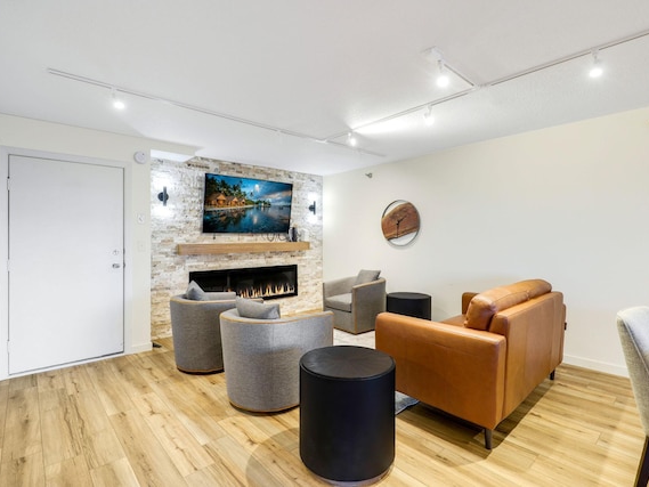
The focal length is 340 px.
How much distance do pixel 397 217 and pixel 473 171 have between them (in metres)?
1.30

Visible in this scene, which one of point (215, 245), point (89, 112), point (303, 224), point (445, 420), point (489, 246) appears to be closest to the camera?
point (445, 420)

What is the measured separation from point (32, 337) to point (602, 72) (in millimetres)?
5556

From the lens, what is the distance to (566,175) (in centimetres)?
356

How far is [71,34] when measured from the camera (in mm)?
2087

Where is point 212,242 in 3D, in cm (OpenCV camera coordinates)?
(-170, -2, 529)

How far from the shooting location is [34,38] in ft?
6.98

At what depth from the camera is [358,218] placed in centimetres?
589

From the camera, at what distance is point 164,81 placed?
2647 millimetres

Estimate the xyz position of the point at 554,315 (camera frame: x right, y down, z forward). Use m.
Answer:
(2.00, 0.62, 2.91)

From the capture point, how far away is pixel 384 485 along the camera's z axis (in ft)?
6.24

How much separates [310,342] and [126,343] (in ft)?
8.35

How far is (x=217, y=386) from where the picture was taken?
3216 mm

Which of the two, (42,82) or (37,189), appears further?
(37,189)

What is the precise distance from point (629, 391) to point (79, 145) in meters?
5.86

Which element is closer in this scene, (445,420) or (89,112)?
(445,420)

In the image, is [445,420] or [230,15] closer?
[230,15]

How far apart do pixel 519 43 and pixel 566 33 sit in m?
0.24

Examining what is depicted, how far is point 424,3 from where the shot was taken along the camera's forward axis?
1.76 meters

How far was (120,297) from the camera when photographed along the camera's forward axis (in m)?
4.00

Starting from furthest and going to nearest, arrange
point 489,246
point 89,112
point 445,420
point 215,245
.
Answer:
point 215,245
point 489,246
point 89,112
point 445,420

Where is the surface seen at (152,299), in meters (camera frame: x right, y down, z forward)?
(-2.34, 0.76, 4.74)

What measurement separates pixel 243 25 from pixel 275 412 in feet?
8.83
